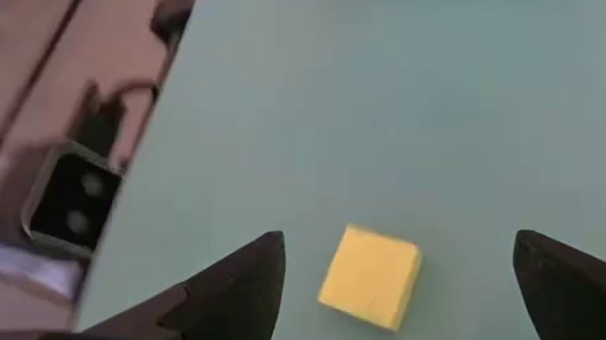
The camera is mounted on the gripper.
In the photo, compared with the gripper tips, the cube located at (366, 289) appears lower.
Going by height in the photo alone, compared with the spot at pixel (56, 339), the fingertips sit higher.
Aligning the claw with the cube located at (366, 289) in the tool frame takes 0.8 centimetres left and 3.6 centimetres down.
